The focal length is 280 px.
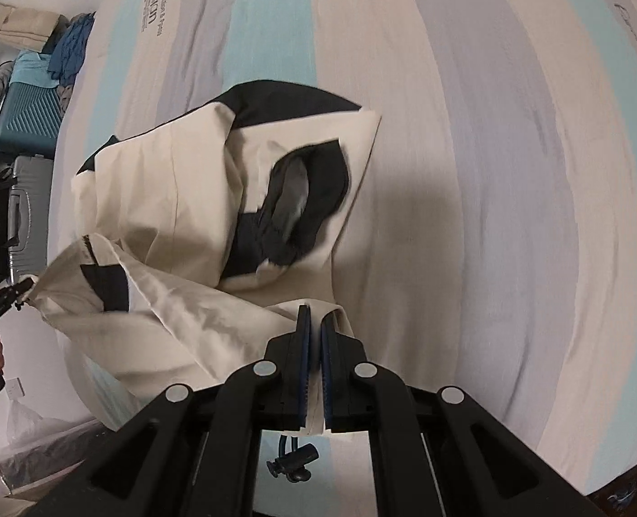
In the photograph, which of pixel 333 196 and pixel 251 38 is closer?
pixel 333 196

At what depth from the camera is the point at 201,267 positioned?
27.0 cm

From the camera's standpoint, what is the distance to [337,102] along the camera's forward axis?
0.866 feet

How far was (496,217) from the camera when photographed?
0.742ft

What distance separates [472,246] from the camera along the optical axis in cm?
23.6

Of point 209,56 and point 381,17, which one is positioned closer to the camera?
point 381,17

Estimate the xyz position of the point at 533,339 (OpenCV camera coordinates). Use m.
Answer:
(0.231, 0.089, 0.228)

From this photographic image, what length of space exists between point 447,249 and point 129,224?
355 millimetres

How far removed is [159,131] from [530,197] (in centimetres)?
41.3

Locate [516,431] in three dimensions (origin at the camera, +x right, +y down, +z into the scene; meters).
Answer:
(0.265, 0.235, 0.250)

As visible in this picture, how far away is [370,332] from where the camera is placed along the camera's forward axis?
0.906ft

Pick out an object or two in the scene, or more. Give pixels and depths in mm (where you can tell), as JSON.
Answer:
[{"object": "black cord lock", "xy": [291, 460]}, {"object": "jacket", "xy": [174, 204], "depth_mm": 276}]

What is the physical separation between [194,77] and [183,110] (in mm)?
61

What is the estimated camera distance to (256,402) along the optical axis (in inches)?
2.81

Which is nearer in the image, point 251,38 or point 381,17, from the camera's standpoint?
point 381,17

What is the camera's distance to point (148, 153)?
27.6cm

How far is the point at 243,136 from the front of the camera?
0.283 meters

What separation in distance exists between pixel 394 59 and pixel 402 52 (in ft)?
0.048
